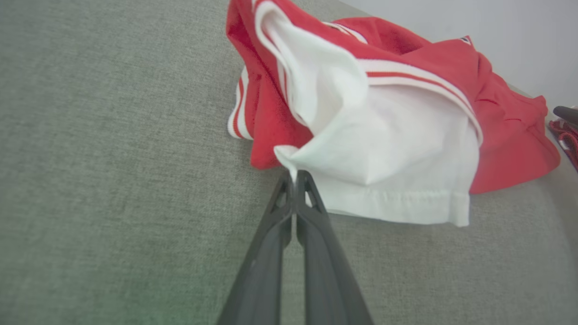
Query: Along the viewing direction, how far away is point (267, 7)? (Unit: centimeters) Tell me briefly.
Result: 7.9cm.
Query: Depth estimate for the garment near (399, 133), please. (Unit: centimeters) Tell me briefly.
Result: Maybe 11.0cm.
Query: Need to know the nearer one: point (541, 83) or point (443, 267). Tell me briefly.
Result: Going with point (443, 267).
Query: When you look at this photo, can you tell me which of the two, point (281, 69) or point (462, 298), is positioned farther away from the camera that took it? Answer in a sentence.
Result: Point (462, 298) is more distant.
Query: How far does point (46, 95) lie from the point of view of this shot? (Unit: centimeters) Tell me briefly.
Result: Depth: 10.9cm.
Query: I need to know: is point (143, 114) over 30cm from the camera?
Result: No
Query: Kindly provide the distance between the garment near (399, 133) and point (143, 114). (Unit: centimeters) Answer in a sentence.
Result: It's about 13.2cm.
